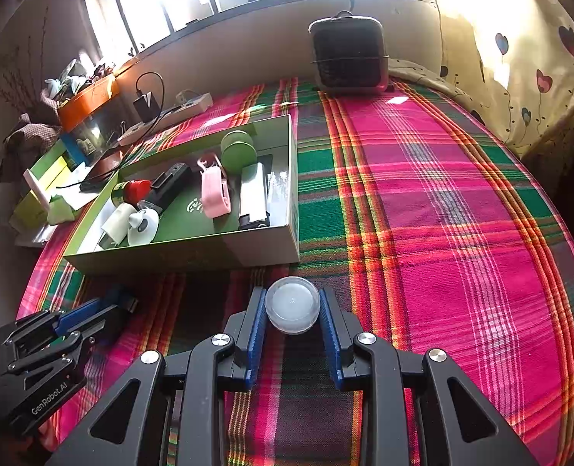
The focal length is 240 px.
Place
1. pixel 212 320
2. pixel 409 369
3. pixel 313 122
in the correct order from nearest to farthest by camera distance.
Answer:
pixel 409 369 → pixel 212 320 → pixel 313 122

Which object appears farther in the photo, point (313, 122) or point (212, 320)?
point (313, 122)

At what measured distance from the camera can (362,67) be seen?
0.889ft

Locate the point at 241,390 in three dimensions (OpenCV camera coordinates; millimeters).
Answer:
(-15, 51, 64)

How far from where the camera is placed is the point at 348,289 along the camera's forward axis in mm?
127

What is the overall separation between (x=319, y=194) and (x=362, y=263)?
0.229 ft

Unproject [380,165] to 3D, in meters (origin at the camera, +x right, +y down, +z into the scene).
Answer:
(0.082, -0.060, 0.192)

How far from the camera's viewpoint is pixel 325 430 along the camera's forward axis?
82 mm

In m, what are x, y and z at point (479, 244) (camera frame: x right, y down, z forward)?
(0.130, 0.007, 0.120)

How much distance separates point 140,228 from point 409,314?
207 millimetres

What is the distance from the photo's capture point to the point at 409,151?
0.647 feet

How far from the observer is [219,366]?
68 millimetres

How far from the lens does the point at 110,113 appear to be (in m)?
0.502

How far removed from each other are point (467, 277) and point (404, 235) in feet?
0.167

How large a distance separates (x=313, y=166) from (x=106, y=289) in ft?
0.741

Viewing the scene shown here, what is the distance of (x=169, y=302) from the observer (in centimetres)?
14.8

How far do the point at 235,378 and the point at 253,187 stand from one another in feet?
0.486

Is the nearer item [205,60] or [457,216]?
[457,216]

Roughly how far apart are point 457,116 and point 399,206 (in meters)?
0.221

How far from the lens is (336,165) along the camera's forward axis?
0.666 ft

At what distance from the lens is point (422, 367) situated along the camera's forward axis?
0.062 meters

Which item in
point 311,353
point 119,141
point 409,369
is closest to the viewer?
point 409,369

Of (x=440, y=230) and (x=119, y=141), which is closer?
(x=440, y=230)
